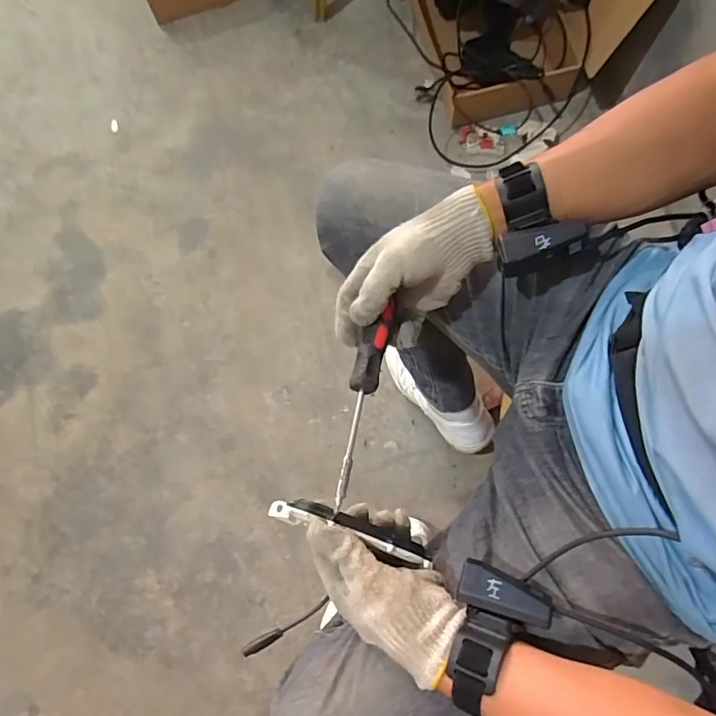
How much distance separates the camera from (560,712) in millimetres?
302

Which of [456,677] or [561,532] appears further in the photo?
[561,532]

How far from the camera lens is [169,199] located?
1.053 m

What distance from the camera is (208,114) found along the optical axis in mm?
1070

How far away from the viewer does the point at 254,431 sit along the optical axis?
92.5 cm

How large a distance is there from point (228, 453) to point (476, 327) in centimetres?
56.7

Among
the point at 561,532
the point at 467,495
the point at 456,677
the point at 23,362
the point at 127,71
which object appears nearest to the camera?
the point at 456,677

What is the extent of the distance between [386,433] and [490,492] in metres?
0.453

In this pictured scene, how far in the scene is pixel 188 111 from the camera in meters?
1.063

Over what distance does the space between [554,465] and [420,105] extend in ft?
3.092

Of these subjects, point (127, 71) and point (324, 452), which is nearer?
point (324, 452)

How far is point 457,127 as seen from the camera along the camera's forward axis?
3.627 feet

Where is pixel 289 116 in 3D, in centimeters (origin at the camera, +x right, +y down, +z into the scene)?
(-14.4, -50.8, 111.4)

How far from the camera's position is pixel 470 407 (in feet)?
2.563

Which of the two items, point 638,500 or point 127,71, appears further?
point 127,71

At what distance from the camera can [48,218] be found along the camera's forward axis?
1.053 metres

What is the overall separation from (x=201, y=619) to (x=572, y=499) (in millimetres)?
709

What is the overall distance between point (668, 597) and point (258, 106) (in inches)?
43.96

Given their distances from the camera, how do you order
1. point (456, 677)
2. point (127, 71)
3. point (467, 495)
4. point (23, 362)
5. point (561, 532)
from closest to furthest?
point (456, 677)
point (561, 532)
point (467, 495)
point (23, 362)
point (127, 71)

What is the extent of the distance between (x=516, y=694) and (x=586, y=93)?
3.855 ft

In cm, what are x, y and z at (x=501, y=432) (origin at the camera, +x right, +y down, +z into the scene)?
(14.1, 7.5, 48.3)

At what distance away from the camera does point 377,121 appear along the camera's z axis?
1126 millimetres

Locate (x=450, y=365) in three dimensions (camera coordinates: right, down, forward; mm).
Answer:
(135, 14, 723)
